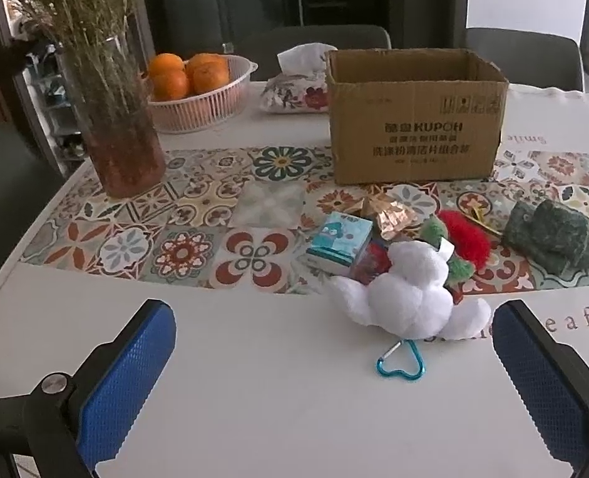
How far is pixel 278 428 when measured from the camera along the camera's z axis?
0.308 meters

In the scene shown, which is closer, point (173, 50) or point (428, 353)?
point (428, 353)

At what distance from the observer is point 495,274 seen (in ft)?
1.279

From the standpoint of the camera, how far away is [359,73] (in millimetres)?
547

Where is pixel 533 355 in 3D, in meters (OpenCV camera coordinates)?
(0.060, 0.032, 0.082)

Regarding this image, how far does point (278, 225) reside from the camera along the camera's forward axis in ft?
1.614

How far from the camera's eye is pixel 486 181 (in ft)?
1.657

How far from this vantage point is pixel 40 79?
1562mm

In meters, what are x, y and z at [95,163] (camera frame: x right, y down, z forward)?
(-0.314, -0.108, 0.538)

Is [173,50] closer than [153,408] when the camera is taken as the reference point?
No

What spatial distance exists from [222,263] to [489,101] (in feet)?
1.280

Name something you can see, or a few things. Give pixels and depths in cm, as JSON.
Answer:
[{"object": "small teal packet", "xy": [339, 241], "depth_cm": 42.0}, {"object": "white plush toy", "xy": [410, 298], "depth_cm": 32.0}, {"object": "open cardboard box", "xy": [414, 116], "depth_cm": 44.5}, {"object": "table", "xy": [275, 443], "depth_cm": 29.8}, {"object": "teal heart-shaped clip", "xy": [400, 362], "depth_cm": 33.8}, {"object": "shiny copper wrapper", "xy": [389, 214], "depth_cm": 44.5}]

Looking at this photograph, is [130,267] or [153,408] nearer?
[153,408]

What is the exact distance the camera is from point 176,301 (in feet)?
1.380

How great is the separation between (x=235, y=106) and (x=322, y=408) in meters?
0.594

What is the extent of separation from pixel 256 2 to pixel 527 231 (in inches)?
63.94

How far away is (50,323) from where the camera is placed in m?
0.407

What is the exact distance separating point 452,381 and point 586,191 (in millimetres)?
391
